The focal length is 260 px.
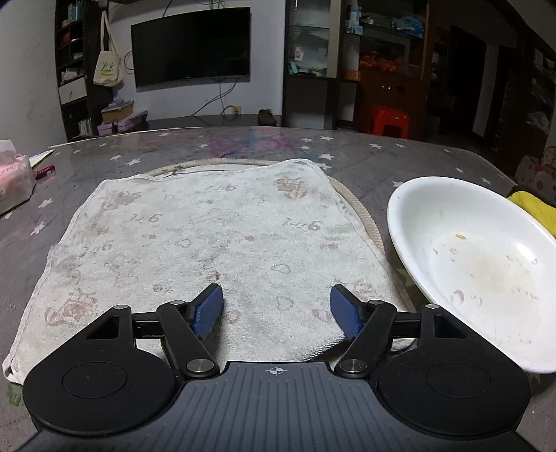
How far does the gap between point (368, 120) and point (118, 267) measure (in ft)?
7.28

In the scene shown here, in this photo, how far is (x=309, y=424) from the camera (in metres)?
0.04

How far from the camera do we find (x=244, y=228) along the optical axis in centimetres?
22.7

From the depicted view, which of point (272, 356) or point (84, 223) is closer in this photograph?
point (272, 356)

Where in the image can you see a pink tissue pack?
(14,180)

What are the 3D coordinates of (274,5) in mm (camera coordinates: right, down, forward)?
(-15, -1796, 1524)

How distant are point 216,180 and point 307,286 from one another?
0.598 feet

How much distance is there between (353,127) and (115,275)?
83.26 inches

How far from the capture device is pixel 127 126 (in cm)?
180.4

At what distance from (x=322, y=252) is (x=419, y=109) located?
2.52 metres

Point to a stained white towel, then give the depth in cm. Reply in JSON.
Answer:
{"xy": [209, 250], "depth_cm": 20.3}

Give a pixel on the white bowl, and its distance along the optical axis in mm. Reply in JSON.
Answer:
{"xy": [476, 264], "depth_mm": 181}

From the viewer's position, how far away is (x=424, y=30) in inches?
62.08

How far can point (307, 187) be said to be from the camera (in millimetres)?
286

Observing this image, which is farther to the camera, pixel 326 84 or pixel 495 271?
pixel 326 84

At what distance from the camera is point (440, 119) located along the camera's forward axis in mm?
3325

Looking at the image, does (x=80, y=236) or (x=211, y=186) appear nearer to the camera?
(x=80, y=236)

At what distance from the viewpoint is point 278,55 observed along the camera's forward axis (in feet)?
5.92

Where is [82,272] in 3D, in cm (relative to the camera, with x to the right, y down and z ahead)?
(-16.3, 3.7, 17.1)

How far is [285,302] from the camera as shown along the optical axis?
0.16 m
